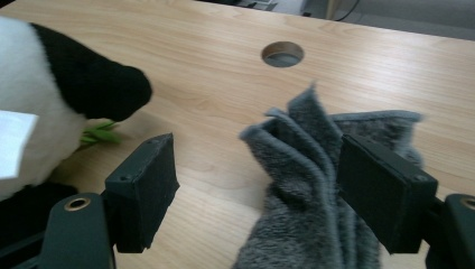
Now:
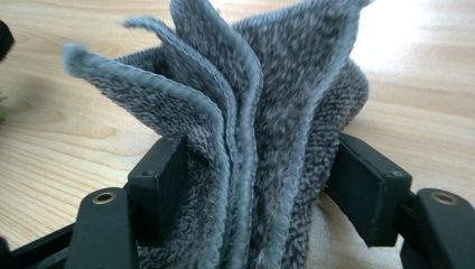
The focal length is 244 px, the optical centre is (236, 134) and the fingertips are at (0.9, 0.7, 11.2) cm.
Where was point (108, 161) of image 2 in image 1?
[210, 191]
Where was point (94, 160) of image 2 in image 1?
[198, 188]
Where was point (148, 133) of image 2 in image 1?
[241, 174]
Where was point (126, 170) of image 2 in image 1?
[225, 200]
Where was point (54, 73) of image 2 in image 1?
[157, 111]
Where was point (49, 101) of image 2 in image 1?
[155, 134]
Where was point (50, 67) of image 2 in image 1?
[154, 106]
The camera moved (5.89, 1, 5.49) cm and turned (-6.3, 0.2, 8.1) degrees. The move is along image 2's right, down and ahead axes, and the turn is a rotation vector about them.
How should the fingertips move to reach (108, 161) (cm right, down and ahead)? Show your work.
In image 1: (210, 191)
Lens distortion: small
Corrected for the turn = (210, 191) rotated by (6.3, -0.2, -8.1) degrees = (216, 166)
Shift in x = 216 - 108 = 108 px
Pixels from centre = 216 - 236 = -20 px
Depth = (focal length * move right - pixels from centre * move ahead) / shift = (244 * 5.89 - (-20) * 5.49) / 108 = (1437.16 - (-109.8)) / 108 = 1546.96 / 108 = 14.3 cm
Right of the camera = (x - centre x) * depth / focal length = (108 - 236) * 14.3 / 244 = -7.5 cm
Down from the camera = (y - centre y) * depth / focal length = (161 - 134) * 14.3 / 244 = 1.6 cm
From the fingertips = (right, down, depth) - fingertips = (-7.5, 1.6, 14.3) - (0.9, 0.7, 11.2) = (-8.4, 0.9, 3.1) cm
Between the fingers? no
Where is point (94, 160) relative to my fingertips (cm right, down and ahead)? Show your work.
In image 1: (198, 188)
Lens distortion: small
Corrected for the turn = (198, 188) rotated by (6.3, -0.2, -8.1) degrees = (204, 165)
Shift in x = 204 - 94 = 110 px
Pixels from centre = 204 - 236 = -32 px
Depth = (focal length * move right - pixels from centre * move ahead) / shift = (244 * 5.89 - (-32) * 5.49) / 110 = (1437.16 - (-175.68)) / 110 = 1612.84 / 110 = 14.7 cm
Right of the camera = (x - centre x) * depth / focal length = (94 - 236) * 14.7 / 244 = -8.6 cm
Down from the camera = (y - centre y) * depth / focal length = (160 - 134) * 14.7 / 244 = 1.6 cm
From the fingertips = (right, down, depth) - fingertips = (-8.6, 1.6, 14.7) - (0.9, 0.7, 11.2) = (-9.5, 0.9, 3.5) cm
Between the fingers? no
